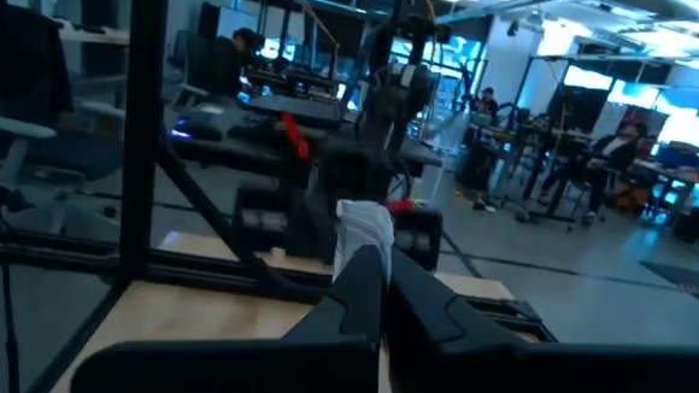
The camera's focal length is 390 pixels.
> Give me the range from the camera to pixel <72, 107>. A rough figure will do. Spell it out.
Two hundred nine centimetres
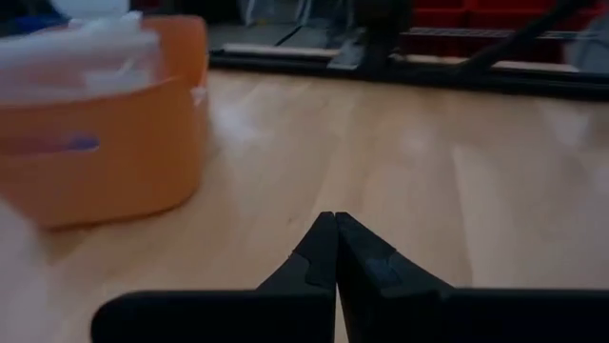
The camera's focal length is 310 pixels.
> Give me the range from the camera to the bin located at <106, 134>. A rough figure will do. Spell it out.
Twenty-two centimetres
